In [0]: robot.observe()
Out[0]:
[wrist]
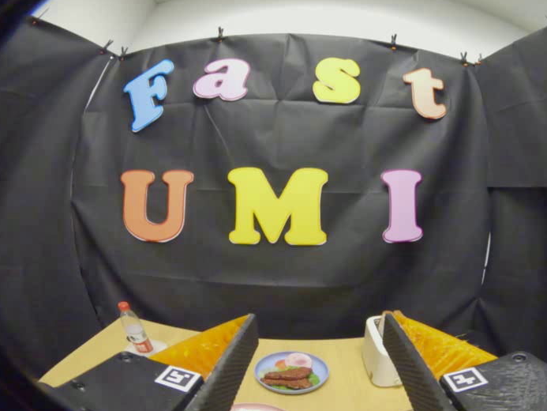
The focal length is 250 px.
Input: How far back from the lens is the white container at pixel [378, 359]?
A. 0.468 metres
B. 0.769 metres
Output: A
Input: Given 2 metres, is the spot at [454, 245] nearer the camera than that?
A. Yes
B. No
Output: A
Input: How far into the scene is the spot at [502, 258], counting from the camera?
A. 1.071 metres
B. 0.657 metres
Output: B
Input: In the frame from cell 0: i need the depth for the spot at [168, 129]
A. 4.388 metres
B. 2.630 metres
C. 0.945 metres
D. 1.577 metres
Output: C
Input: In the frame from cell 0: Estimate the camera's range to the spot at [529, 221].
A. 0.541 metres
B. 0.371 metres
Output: A
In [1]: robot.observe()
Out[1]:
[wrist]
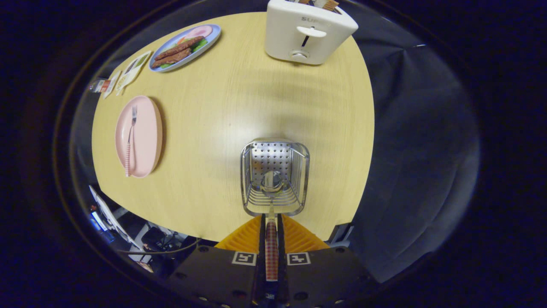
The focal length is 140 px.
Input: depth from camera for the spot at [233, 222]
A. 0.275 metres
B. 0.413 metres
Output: A
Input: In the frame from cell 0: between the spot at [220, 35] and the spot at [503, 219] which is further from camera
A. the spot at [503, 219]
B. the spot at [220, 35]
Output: B
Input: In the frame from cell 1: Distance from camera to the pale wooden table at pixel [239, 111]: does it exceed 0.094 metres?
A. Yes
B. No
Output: A
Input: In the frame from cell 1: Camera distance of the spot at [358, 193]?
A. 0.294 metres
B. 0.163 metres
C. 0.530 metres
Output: A
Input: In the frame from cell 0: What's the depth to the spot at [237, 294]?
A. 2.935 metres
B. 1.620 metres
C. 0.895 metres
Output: C
